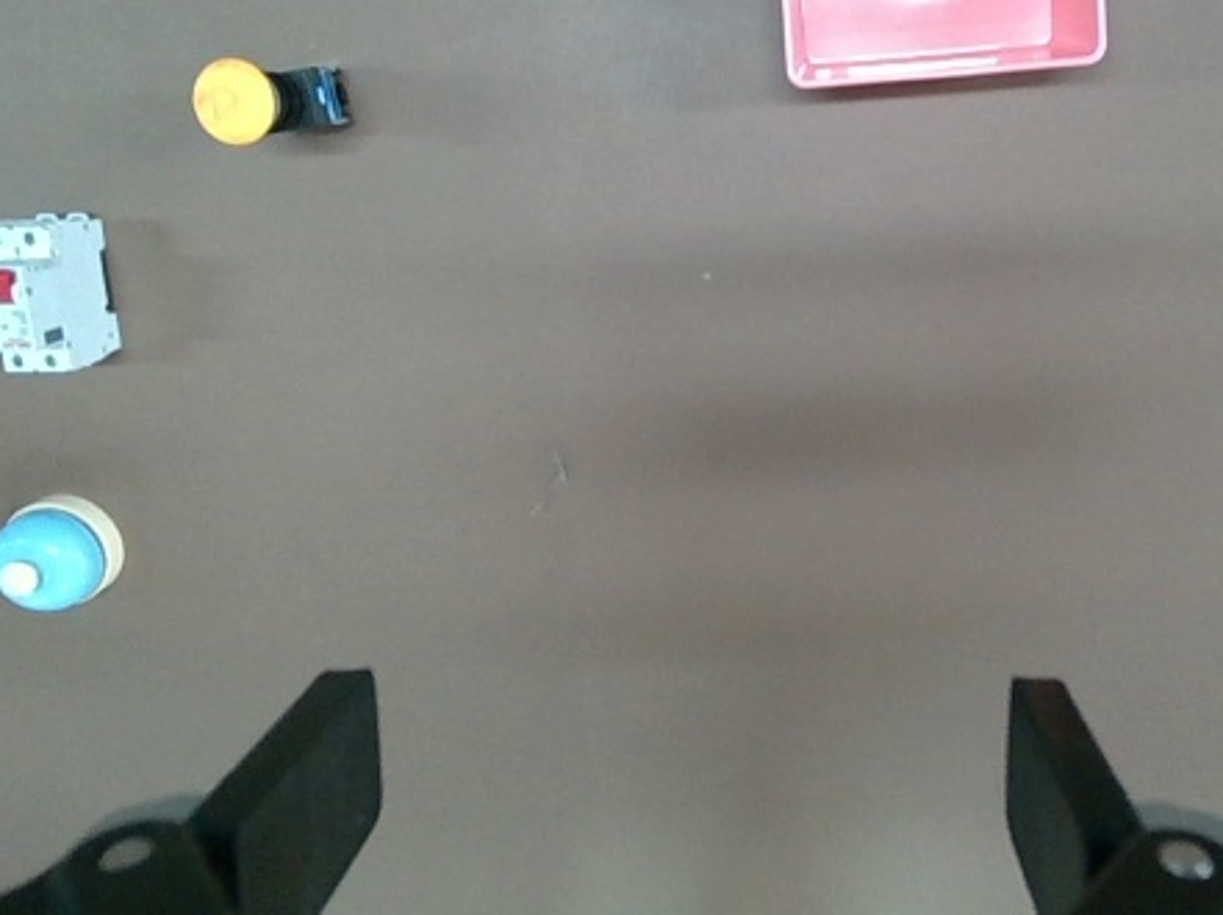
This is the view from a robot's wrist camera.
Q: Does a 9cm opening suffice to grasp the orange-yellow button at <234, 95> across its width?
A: Yep
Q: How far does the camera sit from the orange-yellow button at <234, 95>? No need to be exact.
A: 0.48m
